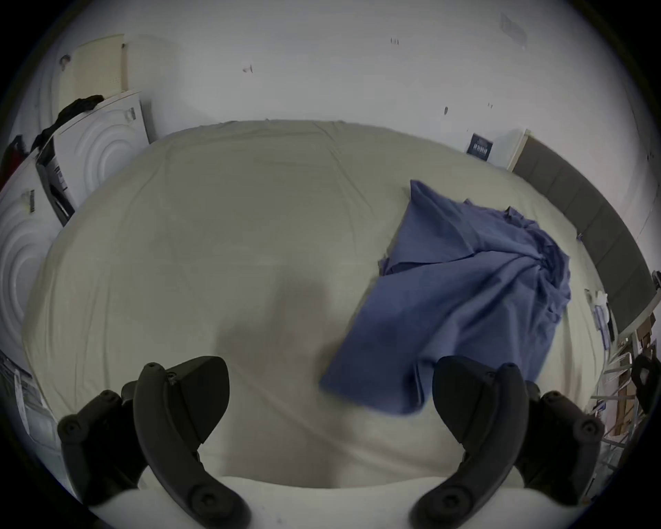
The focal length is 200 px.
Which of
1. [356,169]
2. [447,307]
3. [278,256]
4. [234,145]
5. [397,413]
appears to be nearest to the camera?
[397,413]

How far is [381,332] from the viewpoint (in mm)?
154

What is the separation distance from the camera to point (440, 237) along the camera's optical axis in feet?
0.724

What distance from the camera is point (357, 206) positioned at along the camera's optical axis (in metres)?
0.252

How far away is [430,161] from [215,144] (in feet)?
1.853

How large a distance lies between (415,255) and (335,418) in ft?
0.569

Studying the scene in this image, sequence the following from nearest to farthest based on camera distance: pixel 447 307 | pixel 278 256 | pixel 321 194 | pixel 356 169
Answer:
pixel 447 307
pixel 278 256
pixel 321 194
pixel 356 169

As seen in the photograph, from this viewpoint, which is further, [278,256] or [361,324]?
[278,256]

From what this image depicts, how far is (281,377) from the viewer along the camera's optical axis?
5.06 inches

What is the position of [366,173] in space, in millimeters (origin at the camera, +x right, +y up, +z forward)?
(62, 160, 314)

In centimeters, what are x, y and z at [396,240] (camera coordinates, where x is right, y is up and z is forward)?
(7.6, 2.8, 21.7)

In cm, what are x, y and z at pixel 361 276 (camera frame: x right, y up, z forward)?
(3.0, -1.1, 18.8)

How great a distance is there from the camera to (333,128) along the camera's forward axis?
497 mm

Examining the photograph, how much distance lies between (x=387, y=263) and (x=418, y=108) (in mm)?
1002

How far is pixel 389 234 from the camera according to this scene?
0.226 metres

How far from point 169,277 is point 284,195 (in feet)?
0.594

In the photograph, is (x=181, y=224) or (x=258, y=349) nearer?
(x=258, y=349)

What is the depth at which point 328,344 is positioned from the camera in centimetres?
14.7

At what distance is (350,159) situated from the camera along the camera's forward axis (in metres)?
0.345

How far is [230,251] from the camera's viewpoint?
194 mm

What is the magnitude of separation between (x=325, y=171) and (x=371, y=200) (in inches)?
4.06
